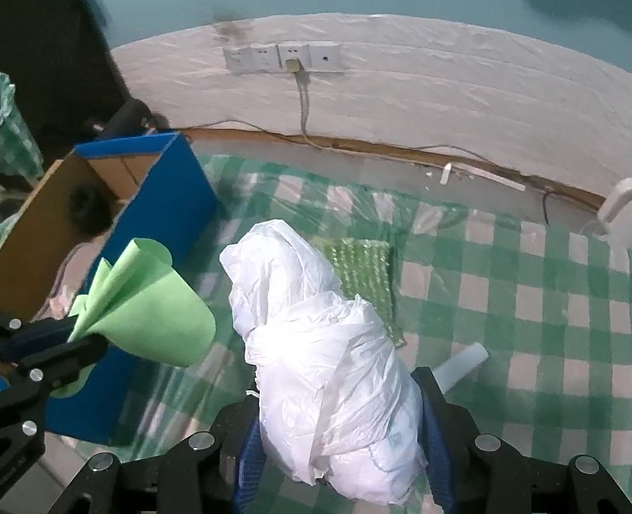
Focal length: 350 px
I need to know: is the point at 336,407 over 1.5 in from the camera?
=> yes
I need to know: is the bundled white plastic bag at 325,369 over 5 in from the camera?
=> no
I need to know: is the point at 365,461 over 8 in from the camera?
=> no
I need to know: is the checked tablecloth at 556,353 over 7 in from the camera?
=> yes
